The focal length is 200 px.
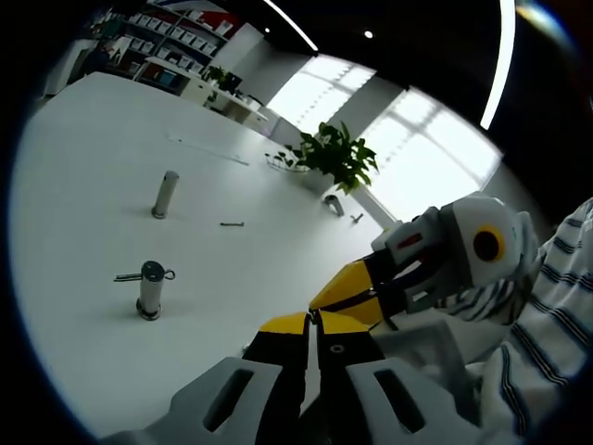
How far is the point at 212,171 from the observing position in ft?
1.315

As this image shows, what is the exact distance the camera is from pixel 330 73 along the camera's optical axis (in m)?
3.018

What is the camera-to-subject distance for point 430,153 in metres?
2.100

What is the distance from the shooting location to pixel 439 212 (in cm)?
13.9

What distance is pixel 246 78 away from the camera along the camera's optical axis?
4262 mm

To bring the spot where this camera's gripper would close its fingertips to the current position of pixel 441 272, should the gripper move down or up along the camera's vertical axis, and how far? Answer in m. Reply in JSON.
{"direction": "up", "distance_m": 0.020}

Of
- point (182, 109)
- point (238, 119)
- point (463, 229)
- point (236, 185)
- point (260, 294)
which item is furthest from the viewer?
point (238, 119)

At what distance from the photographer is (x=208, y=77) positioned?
7.221ft

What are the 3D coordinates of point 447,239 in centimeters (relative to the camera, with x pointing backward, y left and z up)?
(-13.5, -11.7, -1.1)

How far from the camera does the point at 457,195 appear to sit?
1917mm

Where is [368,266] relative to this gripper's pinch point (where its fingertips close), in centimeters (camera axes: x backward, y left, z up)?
(-1.4, -3.8, 3.0)

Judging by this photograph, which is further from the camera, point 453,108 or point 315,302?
point 453,108

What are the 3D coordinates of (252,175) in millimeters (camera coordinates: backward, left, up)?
(-551, 169, 150)

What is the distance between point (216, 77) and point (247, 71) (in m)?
2.801

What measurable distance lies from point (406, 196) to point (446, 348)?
2399 mm

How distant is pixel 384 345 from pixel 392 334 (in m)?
0.025

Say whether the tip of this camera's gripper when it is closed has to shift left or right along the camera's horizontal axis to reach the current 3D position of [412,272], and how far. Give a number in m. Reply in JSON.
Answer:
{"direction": "right", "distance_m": 0.078}

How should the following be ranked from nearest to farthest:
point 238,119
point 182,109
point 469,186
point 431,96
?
point 182,109 → point 469,186 → point 431,96 → point 238,119

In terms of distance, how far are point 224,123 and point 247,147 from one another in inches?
9.84

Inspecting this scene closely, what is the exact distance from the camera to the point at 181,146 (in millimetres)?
375

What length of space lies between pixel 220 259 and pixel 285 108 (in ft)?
13.460

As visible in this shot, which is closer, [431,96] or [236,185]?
[236,185]

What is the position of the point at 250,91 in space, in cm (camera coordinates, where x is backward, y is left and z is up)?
(-414.8, 156.8, 360.2)

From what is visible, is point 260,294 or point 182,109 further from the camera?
point 182,109

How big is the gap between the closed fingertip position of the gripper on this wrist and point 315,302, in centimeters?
1.2

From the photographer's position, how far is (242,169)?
537 millimetres

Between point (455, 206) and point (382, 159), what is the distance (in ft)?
8.675
